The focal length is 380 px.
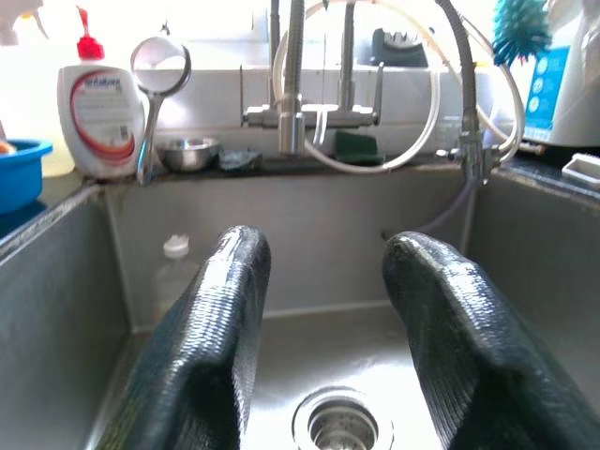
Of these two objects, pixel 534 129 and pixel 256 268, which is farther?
pixel 534 129

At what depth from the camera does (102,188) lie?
0.467m

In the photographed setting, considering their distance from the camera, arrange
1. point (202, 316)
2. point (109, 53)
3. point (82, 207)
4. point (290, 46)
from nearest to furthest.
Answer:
point (202, 316) < point (290, 46) < point (82, 207) < point (109, 53)

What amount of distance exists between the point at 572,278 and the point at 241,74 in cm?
47.4

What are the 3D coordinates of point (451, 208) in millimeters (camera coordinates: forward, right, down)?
(571, 227, -23)

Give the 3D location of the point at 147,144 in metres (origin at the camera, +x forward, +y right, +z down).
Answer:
(0.476, -0.197, -0.100)

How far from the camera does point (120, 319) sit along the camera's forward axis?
48.9cm

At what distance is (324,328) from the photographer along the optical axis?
22.18 inches

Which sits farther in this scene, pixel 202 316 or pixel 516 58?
pixel 516 58

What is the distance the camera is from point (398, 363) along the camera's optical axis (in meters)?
0.498

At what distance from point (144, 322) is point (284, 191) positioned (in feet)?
0.909

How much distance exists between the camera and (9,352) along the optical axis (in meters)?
0.267

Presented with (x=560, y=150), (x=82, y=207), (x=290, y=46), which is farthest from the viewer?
(x=560, y=150)

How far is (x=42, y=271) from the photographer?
0.317 m

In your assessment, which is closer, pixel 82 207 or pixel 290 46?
pixel 290 46

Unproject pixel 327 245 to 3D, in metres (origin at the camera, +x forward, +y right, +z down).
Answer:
(0.562, 0.037, 0.032)

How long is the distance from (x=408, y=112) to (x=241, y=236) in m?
0.530

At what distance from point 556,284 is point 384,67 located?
0.361m

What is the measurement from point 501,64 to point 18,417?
0.563m

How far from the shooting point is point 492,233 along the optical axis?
1.747 ft

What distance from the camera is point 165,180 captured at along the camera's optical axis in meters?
0.484

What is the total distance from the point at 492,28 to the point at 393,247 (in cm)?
42.9

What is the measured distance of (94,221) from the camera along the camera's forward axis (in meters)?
0.438
